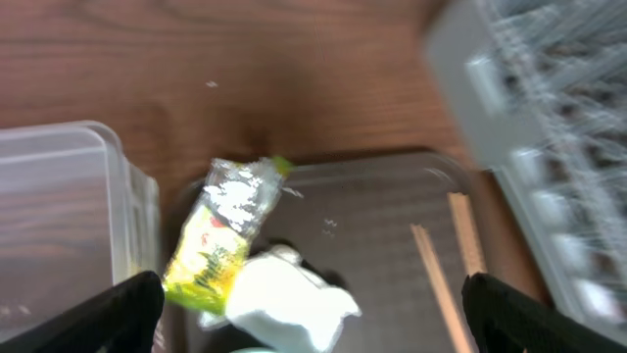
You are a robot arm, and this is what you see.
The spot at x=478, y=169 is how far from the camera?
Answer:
335 millimetres
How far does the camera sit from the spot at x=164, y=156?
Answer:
306 millimetres
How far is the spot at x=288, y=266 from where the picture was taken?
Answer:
277 millimetres
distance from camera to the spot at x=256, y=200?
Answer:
278 millimetres
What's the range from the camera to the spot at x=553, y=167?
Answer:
262 millimetres
